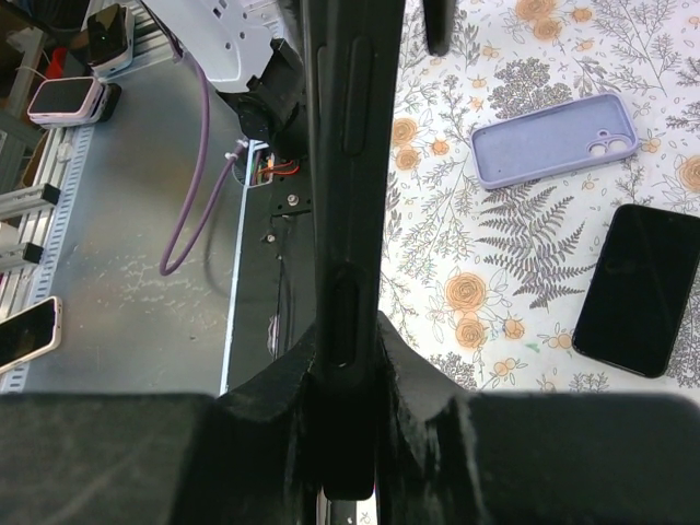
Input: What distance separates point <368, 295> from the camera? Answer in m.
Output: 0.081 meters
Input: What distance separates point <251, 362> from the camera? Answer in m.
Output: 0.478 meters
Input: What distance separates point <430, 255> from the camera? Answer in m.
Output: 0.450 meters
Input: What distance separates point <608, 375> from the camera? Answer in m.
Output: 0.358 meters
